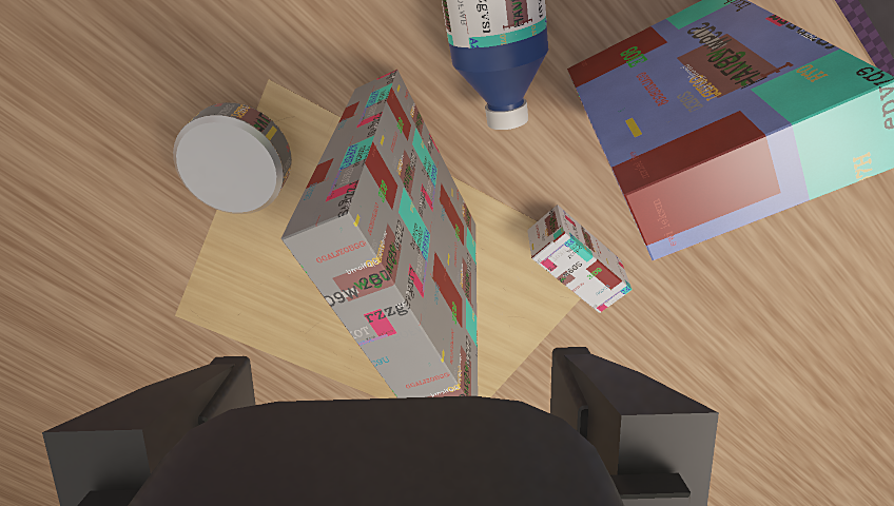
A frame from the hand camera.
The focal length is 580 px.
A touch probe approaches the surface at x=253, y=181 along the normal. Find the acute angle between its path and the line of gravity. 0°
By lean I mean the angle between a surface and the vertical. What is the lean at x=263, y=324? 90°
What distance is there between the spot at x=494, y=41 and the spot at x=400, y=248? 5.9 in
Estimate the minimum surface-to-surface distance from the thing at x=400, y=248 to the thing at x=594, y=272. 1.8 in
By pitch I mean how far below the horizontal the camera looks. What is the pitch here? 56°
